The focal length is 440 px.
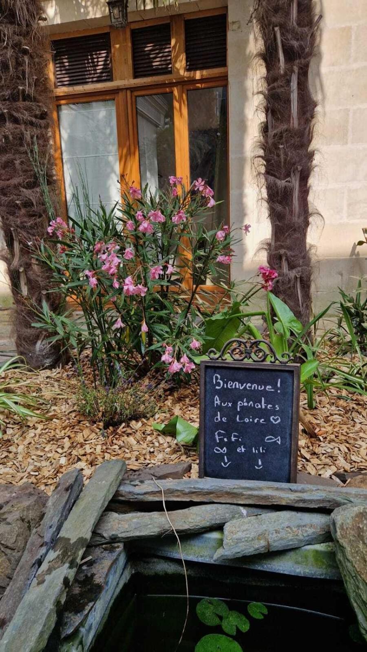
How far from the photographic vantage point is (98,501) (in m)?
1.55

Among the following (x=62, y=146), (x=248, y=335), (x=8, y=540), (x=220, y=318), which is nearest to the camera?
(x=8, y=540)

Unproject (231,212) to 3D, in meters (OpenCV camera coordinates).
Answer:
(0.48, -1.12, 4.35)

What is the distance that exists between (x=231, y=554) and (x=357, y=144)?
147 inches

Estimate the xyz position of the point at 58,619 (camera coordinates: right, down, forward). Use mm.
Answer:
(-348, 815, 1226)

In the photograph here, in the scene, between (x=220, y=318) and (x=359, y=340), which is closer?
(x=220, y=318)

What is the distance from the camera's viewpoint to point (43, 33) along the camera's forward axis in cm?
303

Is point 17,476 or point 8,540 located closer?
point 8,540

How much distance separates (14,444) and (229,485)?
1.31m

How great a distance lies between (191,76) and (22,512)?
4.18 metres

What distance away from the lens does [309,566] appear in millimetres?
1518

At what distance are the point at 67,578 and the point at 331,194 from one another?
3827 mm

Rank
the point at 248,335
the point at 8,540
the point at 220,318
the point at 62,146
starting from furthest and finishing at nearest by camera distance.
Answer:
1. the point at 62,146
2. the point at 248,335
3. the point at 220,318
4. the point at 8,540

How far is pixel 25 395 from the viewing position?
2.70 m

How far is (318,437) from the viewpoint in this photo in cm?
226

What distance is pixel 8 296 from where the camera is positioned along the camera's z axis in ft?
16.4

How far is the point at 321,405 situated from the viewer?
2.55 meters

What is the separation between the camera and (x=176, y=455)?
215 cm

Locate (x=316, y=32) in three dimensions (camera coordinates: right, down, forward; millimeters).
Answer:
(857, -1894, 2852)

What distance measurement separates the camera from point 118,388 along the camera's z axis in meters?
2.39

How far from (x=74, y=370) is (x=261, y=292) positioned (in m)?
1.94

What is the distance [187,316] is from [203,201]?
2.35ft

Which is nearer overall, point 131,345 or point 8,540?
point 8,540
